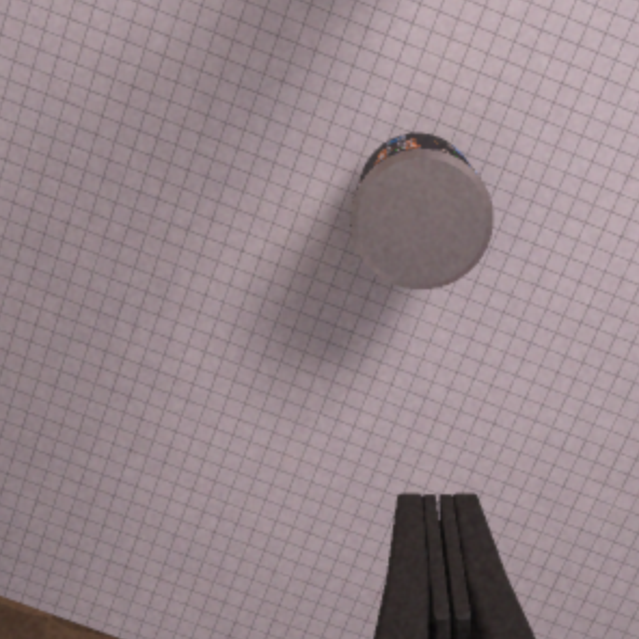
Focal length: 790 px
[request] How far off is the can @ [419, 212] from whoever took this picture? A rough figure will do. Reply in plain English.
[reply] Around 39 centimeters.
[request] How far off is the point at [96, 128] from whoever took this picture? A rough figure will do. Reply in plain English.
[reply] Around 51 centimeters.
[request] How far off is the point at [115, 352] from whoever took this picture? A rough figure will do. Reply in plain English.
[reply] Around 55 centimeters.
